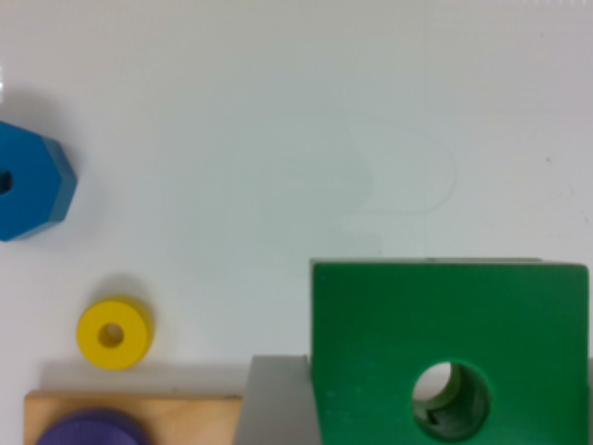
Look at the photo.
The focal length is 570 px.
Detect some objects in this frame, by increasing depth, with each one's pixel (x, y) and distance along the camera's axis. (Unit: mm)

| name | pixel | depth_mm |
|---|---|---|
| blue hexagonal block | [37, 182] | 352 |
| wooden board | [165, 419] | 365 |
| yellow ring | [130, 314] | 366 |

